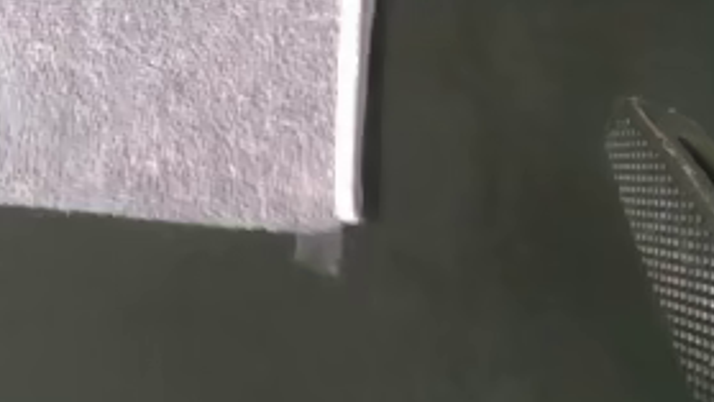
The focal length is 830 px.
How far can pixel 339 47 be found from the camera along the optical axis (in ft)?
0.747

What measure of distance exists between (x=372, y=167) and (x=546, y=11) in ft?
0.203

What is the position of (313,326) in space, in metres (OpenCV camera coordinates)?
(-0.014, 0.038, 0.256)

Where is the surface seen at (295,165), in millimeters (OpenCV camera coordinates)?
(-18, -10, 239)

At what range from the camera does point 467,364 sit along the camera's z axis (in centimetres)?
25.0

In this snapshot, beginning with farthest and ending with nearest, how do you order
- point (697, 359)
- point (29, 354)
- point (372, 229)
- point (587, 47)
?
point (29, 354) → point (372, 229) → point (587, 47) → point (697, 359)

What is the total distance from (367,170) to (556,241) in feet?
0.178

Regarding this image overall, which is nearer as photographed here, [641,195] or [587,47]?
[641,195]

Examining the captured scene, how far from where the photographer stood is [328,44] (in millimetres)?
228

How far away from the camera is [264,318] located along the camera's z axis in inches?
10.18

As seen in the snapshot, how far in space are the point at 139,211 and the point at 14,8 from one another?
0.241 feet

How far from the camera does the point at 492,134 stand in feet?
0.757

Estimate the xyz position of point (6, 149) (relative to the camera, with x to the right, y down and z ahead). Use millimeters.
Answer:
(-113, -16, 253)

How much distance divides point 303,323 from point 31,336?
0.099 meters

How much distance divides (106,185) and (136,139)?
19mm

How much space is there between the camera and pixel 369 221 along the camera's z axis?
244 mm

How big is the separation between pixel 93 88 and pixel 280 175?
63 mm

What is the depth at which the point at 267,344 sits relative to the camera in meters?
0.261

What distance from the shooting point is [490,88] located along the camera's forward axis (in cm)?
22.8

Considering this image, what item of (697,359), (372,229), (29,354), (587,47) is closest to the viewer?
(697,359)

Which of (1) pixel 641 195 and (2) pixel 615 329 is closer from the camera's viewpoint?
(1) pixel 641 195

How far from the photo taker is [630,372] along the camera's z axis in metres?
0.242

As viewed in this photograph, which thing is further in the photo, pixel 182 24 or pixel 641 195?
pixel 182 24
